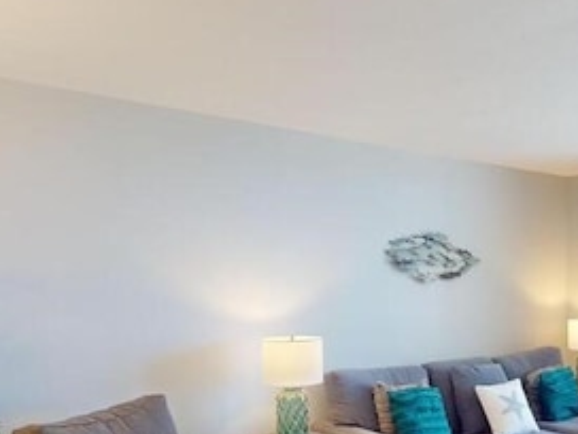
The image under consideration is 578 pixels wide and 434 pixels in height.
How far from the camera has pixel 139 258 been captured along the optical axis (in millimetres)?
3451

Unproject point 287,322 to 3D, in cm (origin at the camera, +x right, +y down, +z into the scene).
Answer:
(1, 65, 389)

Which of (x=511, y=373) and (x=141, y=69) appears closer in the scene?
(x=141, y=69)

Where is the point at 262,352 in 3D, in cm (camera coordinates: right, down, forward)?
(-14, 77, 362)

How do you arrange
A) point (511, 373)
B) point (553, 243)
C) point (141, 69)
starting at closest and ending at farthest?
1. point (141, 69)
2. point (511, 373)
3. point (553, 243)

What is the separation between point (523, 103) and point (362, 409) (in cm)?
198

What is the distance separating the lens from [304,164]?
13.3 ft

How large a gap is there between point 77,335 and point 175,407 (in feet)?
2.12

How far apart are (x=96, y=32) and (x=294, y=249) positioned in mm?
1770

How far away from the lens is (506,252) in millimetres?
5027

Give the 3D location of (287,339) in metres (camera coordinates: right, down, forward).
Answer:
(0.01, 0.67, 3.47)

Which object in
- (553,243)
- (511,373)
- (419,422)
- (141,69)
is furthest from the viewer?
(553,243)

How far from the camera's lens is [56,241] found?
324cm

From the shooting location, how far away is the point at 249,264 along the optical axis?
12.4ft

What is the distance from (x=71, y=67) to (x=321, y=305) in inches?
76.5

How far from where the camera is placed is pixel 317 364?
3438 mm

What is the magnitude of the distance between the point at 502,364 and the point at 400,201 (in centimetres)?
142

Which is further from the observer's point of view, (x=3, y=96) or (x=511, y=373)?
(x=511, y=373)

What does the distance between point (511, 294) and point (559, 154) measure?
1205 millimetres

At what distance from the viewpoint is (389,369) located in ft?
13.2

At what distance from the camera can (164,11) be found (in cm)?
241

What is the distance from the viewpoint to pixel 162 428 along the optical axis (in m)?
2.86
